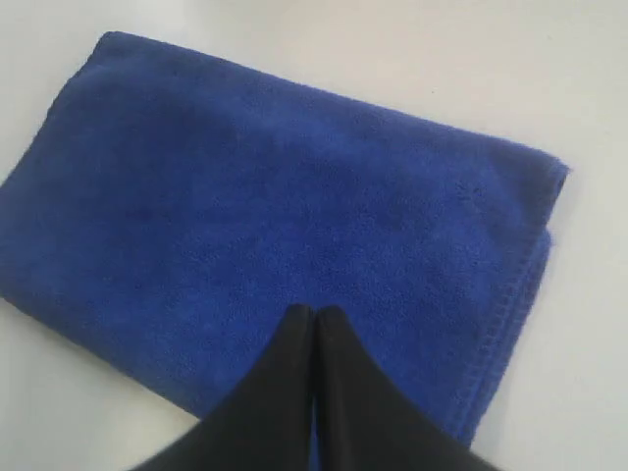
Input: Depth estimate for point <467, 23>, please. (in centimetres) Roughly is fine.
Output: About 27cm
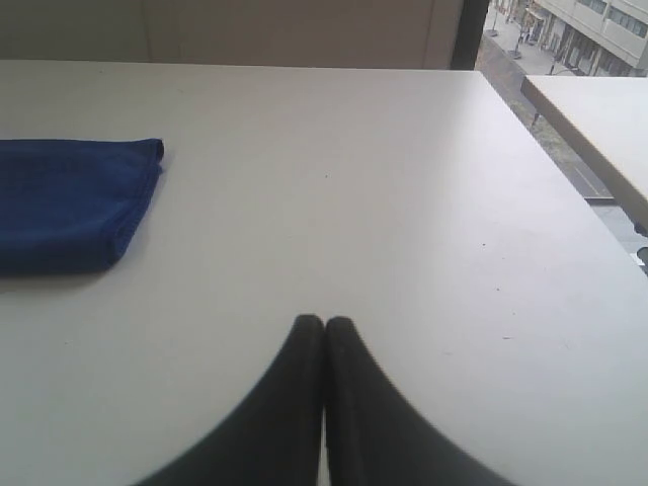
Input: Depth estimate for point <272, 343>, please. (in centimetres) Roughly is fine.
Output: About 31cm
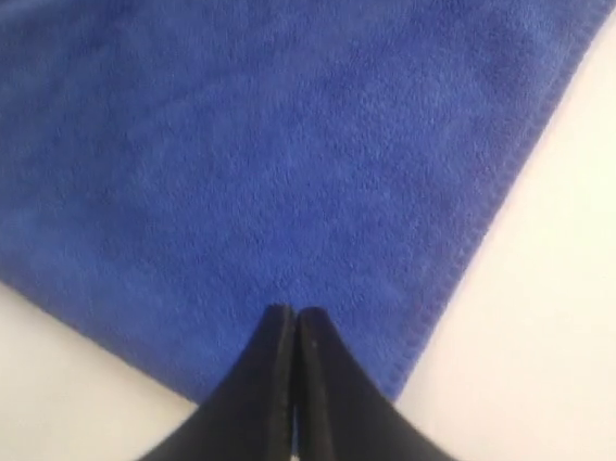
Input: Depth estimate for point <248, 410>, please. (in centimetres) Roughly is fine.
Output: About 8cm
